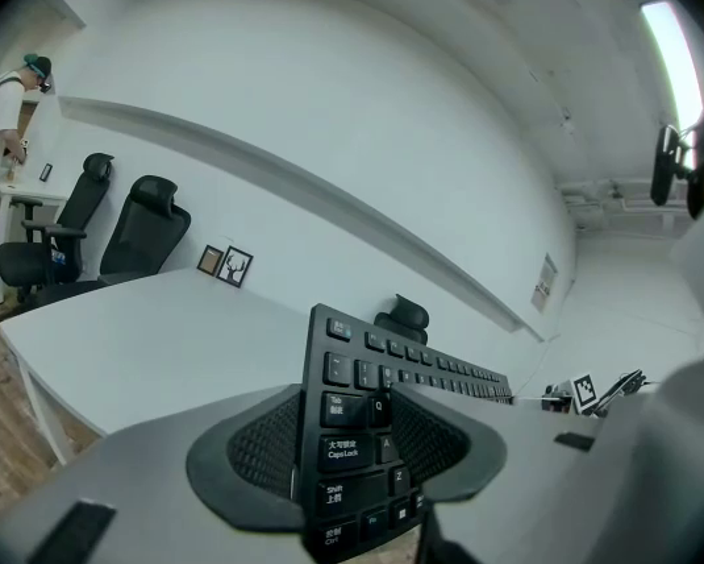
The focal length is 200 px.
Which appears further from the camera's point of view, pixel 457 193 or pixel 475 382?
pixel 457 193

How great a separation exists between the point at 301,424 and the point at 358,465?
0.120 feet

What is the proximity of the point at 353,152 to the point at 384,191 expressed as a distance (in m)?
0.187

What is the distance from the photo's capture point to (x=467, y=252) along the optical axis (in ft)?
2.675

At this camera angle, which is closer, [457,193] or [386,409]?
[386,409]

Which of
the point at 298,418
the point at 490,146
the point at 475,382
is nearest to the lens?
the point at 298,418

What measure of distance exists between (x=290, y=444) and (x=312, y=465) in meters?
0.014

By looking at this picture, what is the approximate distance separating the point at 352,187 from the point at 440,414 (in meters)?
0.732

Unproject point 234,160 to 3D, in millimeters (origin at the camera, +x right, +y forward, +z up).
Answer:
(-396, 567, 423)

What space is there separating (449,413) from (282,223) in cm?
70.1

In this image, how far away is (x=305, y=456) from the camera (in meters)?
0.066

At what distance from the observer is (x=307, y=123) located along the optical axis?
616 millimetres

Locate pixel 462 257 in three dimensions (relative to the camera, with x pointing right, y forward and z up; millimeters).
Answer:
(487, 814, 112)

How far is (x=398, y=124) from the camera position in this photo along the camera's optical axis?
0.683 m

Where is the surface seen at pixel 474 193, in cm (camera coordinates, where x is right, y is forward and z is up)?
(54.3, 77.3, 40.2)

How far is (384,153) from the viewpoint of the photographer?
687 millimetres

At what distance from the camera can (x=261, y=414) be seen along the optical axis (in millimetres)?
59

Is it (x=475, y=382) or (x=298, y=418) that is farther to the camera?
(x=475, y=382)

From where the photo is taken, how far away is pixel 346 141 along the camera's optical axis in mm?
656

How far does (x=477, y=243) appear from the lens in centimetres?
82.1

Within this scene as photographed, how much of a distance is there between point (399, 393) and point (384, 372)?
0.068ft

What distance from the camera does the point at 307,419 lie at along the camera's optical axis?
7.5 cm

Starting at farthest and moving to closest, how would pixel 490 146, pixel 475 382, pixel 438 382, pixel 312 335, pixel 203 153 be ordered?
pixel 490 146 → pixel 203 153 → pixel 475 382 → pixel 438 382 → pixel 312 335
